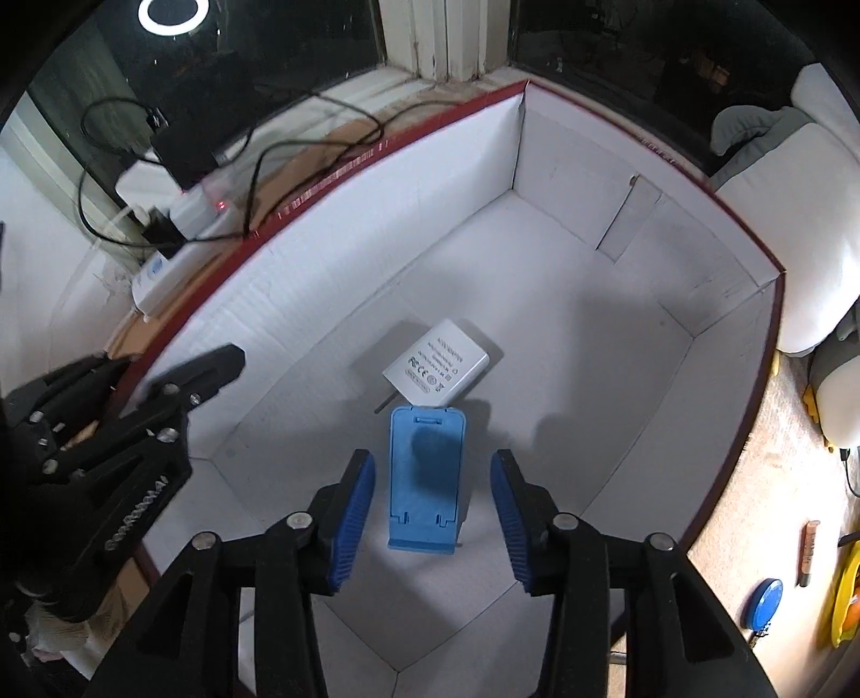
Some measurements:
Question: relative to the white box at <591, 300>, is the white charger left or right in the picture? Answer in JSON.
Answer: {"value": "left"}

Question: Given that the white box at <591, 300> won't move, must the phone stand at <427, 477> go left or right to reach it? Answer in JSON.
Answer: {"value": "right"}

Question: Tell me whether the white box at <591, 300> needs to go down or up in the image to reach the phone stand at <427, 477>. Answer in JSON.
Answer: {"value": "down"}

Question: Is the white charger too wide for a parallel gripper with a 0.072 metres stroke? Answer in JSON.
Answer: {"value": false}

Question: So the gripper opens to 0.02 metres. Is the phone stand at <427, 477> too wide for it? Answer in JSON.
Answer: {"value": true}

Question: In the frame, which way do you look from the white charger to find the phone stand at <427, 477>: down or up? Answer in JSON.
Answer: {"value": "down"}

